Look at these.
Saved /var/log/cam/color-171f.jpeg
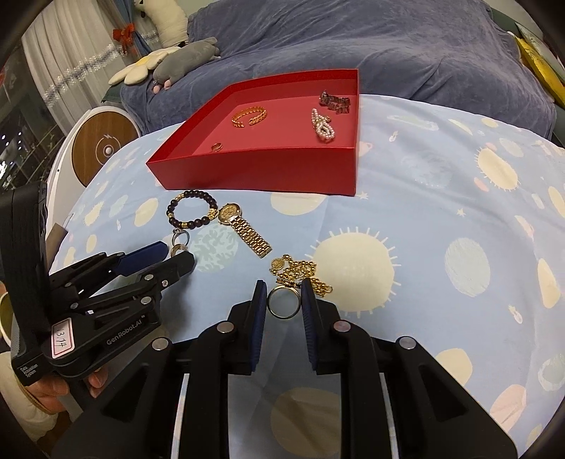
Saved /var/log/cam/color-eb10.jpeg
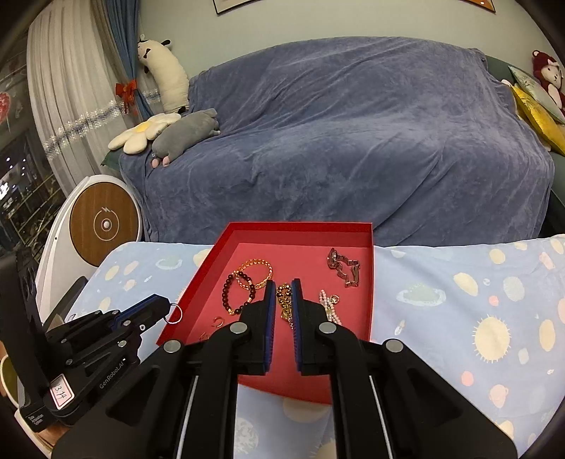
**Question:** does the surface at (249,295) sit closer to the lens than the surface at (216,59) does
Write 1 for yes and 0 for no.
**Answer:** 1

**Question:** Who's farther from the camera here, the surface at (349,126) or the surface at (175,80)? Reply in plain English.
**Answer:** The surface at (175,80), by depth.

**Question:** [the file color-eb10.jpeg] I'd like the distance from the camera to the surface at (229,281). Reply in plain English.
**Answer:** Around 32.5 centimetres.

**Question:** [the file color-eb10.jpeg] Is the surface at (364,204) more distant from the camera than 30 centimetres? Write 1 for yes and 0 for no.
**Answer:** 1

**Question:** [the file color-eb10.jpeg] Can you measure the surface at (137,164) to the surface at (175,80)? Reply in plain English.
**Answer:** Best guess: 85.3 centimetres.

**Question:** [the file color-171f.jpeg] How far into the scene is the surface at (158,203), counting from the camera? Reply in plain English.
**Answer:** 24.8 centimetres, roughly.

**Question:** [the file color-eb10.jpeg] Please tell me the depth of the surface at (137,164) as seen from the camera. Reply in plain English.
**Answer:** Roughly 99.4 centimetres from the viewpoint.

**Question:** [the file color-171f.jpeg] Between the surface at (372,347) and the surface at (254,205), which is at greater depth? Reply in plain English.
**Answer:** Probably the surface at (254,205).

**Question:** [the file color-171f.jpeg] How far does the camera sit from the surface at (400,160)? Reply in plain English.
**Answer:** 19.0 centimetres, roughly.

